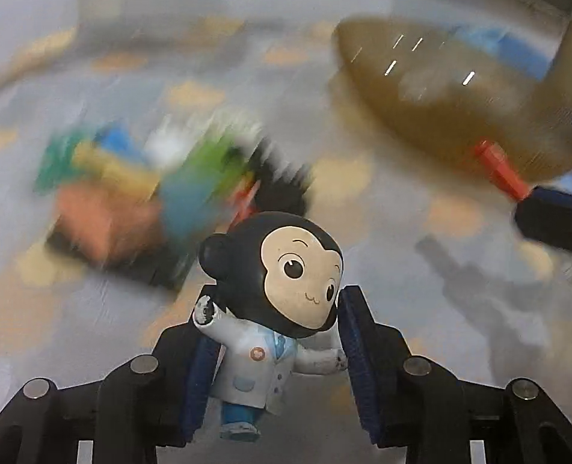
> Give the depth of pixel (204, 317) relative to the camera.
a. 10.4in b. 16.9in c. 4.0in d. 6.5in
c
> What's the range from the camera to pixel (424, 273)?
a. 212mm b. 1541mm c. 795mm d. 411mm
a
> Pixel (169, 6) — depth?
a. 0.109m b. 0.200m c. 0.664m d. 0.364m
d
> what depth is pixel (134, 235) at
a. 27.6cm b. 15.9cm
b
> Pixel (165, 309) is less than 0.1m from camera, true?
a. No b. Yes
a
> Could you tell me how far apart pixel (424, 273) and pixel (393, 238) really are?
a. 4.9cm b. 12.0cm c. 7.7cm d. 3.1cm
d
